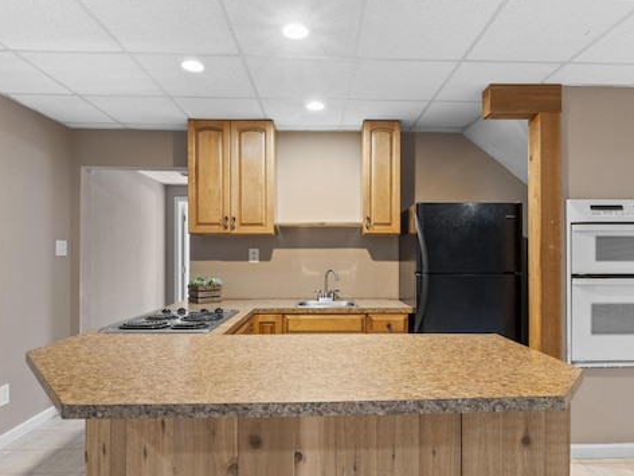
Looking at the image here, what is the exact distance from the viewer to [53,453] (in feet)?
10.2

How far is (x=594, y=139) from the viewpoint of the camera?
301cm

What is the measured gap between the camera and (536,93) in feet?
9.83

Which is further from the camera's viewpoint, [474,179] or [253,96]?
[474,179]

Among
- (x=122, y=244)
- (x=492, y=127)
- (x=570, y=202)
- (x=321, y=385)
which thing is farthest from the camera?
(x=122, y=244)

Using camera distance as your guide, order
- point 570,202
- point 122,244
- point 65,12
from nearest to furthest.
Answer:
point 65,12 → point 570,202 → point 122,244

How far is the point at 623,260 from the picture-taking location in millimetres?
2916

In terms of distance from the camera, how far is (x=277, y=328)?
139 inches

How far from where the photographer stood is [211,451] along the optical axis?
3.90 ft

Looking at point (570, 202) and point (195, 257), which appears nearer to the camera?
point (570, 202)

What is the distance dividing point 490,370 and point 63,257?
372cm

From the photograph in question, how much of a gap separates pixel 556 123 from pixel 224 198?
7.93ft

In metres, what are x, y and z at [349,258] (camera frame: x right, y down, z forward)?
(0.29, 0.18, 4.26)

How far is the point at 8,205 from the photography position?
3355 mm

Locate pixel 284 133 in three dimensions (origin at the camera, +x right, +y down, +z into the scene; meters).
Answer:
(-0.28, -0.90, 4.24)

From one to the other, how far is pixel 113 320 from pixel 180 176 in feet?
6.85

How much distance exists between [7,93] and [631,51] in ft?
12.3

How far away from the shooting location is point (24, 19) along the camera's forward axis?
7.34ft

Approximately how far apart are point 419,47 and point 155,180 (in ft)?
15.7

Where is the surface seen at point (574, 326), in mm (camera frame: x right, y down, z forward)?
(1587, 543, 2939)

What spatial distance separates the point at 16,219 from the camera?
344 cm

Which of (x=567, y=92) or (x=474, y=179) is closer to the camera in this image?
(x=567, y=92)

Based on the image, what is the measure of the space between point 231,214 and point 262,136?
2.17 feet
